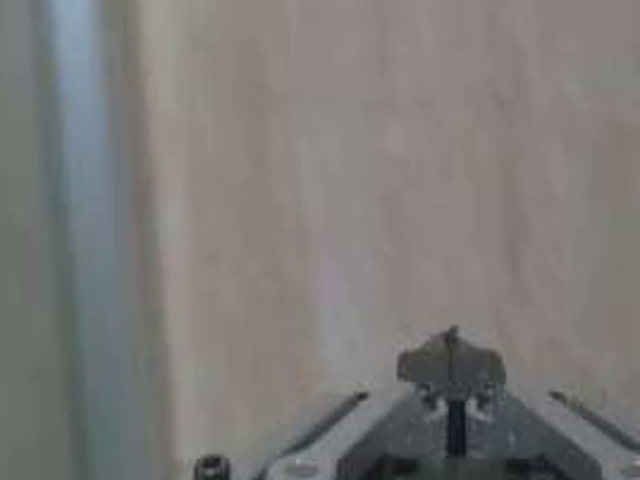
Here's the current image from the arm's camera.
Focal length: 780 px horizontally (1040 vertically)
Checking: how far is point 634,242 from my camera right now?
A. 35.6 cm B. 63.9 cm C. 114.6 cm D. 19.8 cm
A
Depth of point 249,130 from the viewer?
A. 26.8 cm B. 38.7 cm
B
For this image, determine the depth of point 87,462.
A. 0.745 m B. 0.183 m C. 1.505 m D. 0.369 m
D
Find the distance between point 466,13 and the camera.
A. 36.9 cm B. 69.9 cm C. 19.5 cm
A
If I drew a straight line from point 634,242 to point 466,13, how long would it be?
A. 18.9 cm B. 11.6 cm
B
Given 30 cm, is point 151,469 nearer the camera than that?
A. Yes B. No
B
